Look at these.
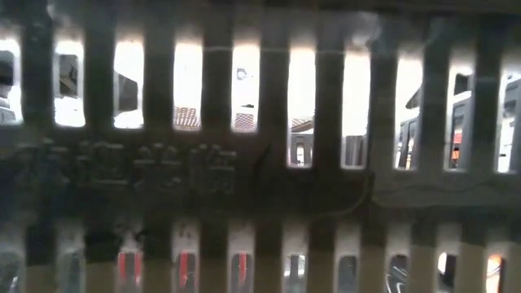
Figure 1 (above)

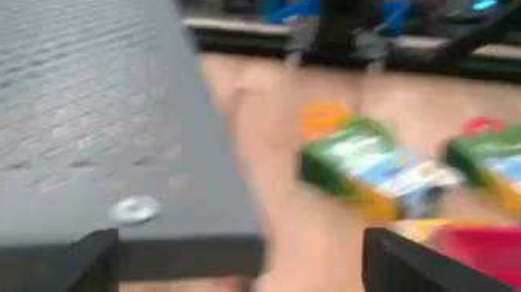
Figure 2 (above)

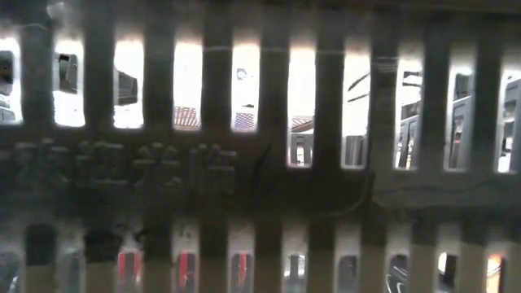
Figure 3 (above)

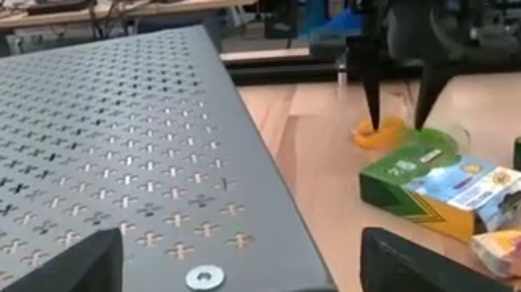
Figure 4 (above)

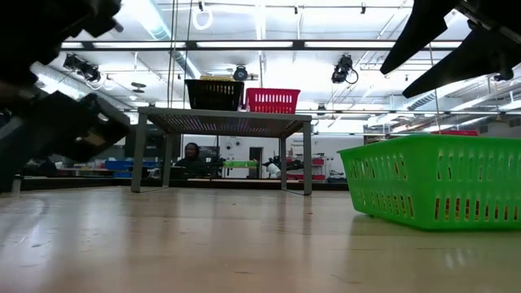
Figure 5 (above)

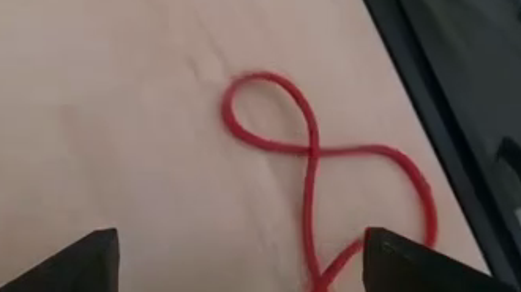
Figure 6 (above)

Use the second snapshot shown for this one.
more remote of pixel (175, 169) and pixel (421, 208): Pixel (421, 208).
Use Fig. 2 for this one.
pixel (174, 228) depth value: 11cm.
